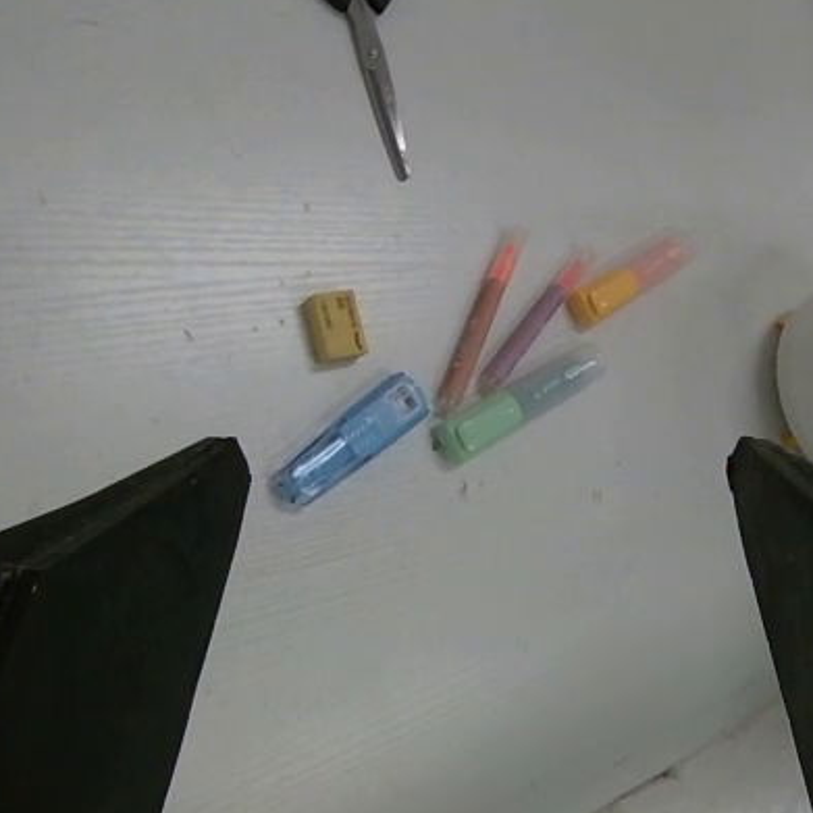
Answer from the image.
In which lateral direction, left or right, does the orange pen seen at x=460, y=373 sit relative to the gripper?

left

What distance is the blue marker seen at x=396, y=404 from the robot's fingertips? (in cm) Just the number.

25.0

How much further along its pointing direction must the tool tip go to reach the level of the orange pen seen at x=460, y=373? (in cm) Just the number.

18.3

